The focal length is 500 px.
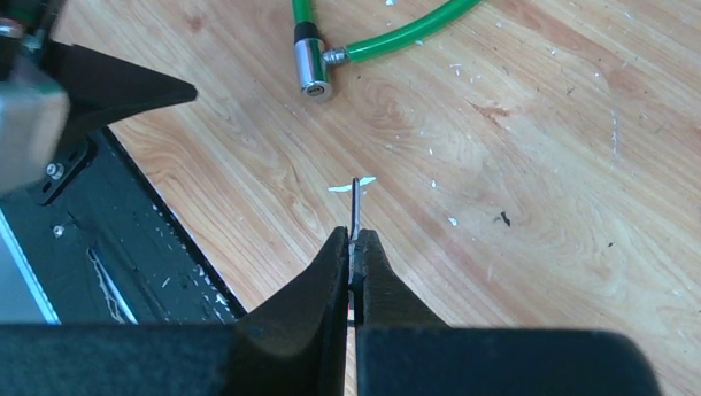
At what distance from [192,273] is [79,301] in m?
0.104

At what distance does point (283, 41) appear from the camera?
373 millimetres

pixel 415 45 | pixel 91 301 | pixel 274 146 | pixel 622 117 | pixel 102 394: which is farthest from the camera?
pixel 91 301

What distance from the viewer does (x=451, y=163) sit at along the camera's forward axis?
301 mm

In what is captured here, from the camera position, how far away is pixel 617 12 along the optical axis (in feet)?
0.916

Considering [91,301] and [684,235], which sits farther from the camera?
[91,301]

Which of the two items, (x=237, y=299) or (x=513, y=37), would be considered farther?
(x=237, y=299)

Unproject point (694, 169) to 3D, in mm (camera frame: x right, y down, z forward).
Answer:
(181, -15, 248)

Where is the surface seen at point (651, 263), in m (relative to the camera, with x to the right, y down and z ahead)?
(0.156, 0.034, 0.248)

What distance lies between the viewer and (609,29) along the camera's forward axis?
0.279 meters

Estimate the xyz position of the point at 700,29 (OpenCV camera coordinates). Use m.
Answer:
(0.195, -0.094, 0.259)

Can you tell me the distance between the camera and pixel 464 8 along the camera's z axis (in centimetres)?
31.3

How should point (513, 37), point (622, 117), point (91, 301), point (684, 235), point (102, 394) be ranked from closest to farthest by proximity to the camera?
point (102, 394), point (684, 235), point (622, 117), point (513, 37), point (91, 301)

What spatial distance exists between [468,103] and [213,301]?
0.218m

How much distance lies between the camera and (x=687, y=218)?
0.245 m

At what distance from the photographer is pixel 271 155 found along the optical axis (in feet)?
1.167

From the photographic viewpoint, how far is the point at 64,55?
0.867 ft

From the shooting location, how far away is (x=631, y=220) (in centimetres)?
25.5

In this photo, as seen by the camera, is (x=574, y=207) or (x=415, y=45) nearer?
(x=574, y=207)

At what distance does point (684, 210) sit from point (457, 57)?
0.157m

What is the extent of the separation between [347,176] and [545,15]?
16.1 centimetres

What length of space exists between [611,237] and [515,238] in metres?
0.050

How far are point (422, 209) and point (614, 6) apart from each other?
16.7cm
